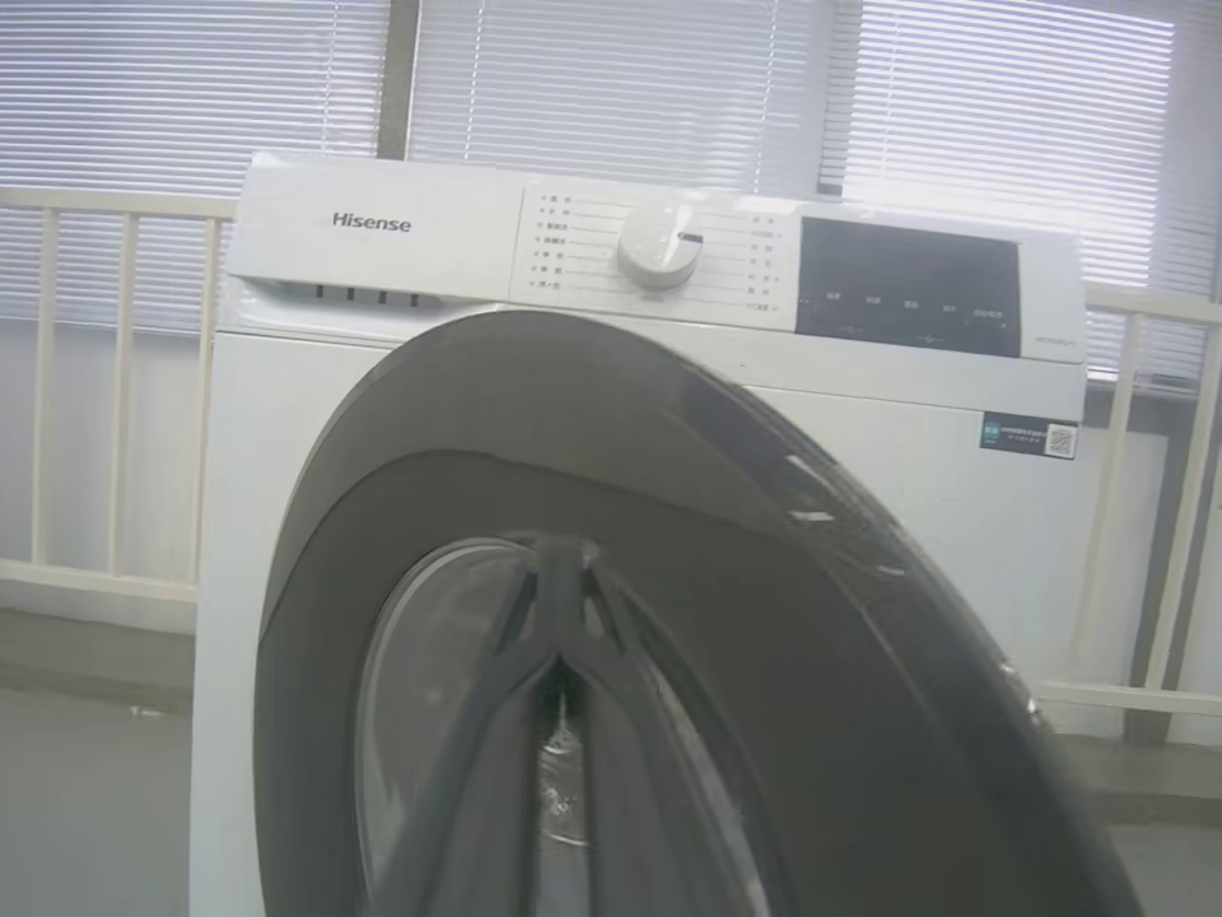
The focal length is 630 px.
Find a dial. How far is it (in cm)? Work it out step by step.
Location: (660, 240)
Opposite edges: (618, 245), (702, 245)
Span in the image = 702 - 618 = 84 px
Actual span: about 5.7 cm
Distance from the camera = focal length * actual span / span in the image = 630 * 5.7 / 84 = 42.8 cm
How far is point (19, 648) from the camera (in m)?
1.31
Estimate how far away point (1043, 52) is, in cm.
127.7
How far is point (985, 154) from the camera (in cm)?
130.2
